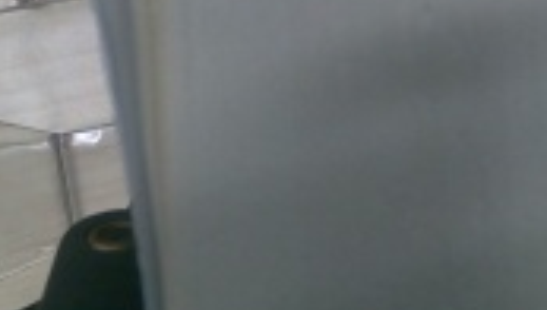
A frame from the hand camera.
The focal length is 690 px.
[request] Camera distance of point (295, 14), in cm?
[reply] 6cm
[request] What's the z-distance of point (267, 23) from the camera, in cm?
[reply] 6cm
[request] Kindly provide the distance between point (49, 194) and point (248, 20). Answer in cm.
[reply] 24cm
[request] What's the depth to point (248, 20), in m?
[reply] 0.06m
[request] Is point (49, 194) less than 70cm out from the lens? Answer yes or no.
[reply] yes
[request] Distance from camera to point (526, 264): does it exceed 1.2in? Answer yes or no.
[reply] yes
